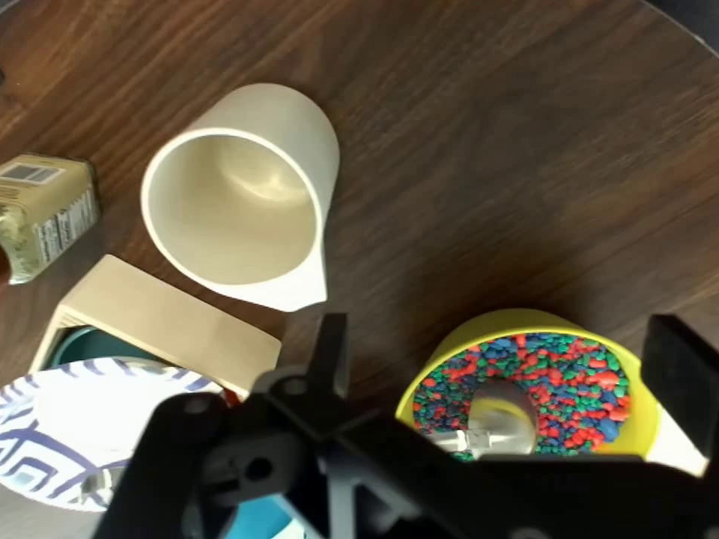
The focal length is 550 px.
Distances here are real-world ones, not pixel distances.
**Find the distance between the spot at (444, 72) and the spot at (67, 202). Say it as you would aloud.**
Twenty-three centimetres.

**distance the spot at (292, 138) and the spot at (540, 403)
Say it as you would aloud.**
Twenty-six centimetres.

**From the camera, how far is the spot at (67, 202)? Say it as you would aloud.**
Thirty-two centimetres.

